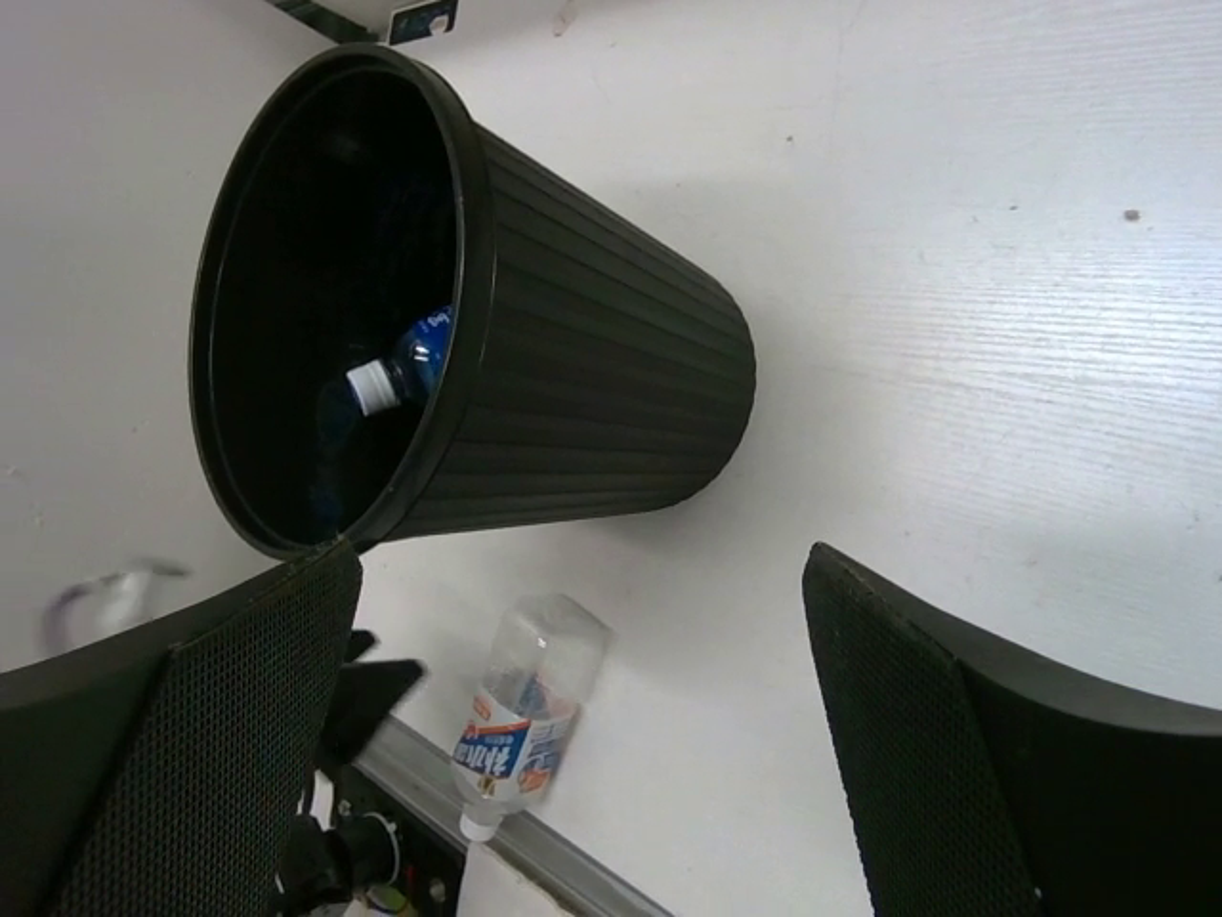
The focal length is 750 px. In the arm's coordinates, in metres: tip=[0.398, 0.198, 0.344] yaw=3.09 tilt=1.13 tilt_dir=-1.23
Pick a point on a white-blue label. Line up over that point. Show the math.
White-blue label: at (516, 725)
Going straight down, the gripper lands at: (985, 552)
Error right in the image ≈ -0.298 m
Error up in the image ≈ -0.126 m
Image right, in the arm's axes = (cos(yaw), sin(yaw)) = (cos(3.09), sin(3.09)) = (-0.999, 0.052)
Image up, in the arm's axes = (-sin(yaw), cos(yaw)) = (-0.052, -0.999)
Move = error right * image right + error up * image up = -0.298 * (-0.999, 0.052) + (-0.126) * (-0.052, -0.999) = (0.304, 0.110) m
Target = tip + move = (0.398, 0.198) + (0.304, 0.110) = (0.702, 0.308) m
Distance to move = sqrt(0.304^2 + 0.110^2) = 0.323 m
Lined up before moving (within 0.02 m)? 0.323 >= 0.02, so no
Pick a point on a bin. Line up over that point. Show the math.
Bin: at (592, 344)
Going straight down, the gripper lands at: (985, 552)
Error right in the image ≈ -0.117 m
Error up in the image ≈ 0.092 m
Image right, in the arm's axes = (cos(yaw), sin(yaw)) = (cos(3.09), sin(3.09)) = (-0.999, 0.052)
Image up, in the arm's axes = (-sin(yaw), cos(yaw)) = (-0.052, -0.999)
Move = error right * image right + error up * image up = -0.117 * (-0.999, 0.052) + 0.092 * (-0.052, -0.999) = (0.112, -0.098) m
Target = tip + move = (0.398, 0.198) + (0.112, -0.098) = (0.510, 0.100) m
Distance to move = sqrt(0.112^2 + (-0.098)^2) = 0.149 m
Lined up before moving (within 0.02 m)? 0.149 >= 0.02, so no
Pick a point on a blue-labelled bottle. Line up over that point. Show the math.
Blue-labelled bottle: at (392, 373)
Going straight down, the gripper lands at: (985, 552)
Error right in the image ≈ -0.286 m
Error up in the image ≈ 0.104 m
Image right, in the arm's axes = (cos(yaw), sin(yaw)) = (cos(3.09), sin(3.09)) = (-0.999, 0.052)
Image up, in the arm's axes = (-sin(yaw), cos(yaw)) = (-0.052, -0.999)
Move = error right * image right + error up * image up = -0.286 * (-0.999, 0.052) + 0.104 * (-0.052, -0.999) = (0.280, -0.119) m
Target = tip + move = (0.398, 0.198) + (0.280, -0.119) = (0.678, 0.079) m
Distance to move = sqrt(0.280^2 + (-0.119)^2) = 0.304 m
Lined up before moving (within 0.02 m)? 0.304 >= 0.02, so no
